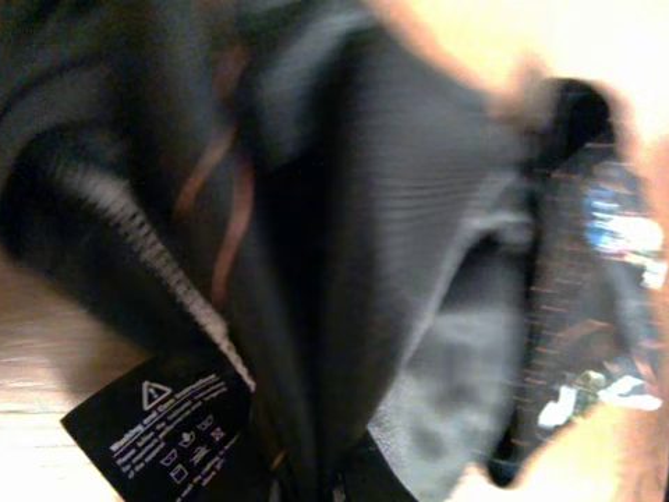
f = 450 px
distance from camera to pixel (535, 480): 308 millimetres
distance camera to pixel (457, 155): 196 millimetres
sensor-to-pixel (494, 32) distance: 219 millimetres
foreground pick, pixel (547, 462) vs pixel (109, 80): Pixel (109, 80)
pixel (67, 207) observed depth: 103 millimetres
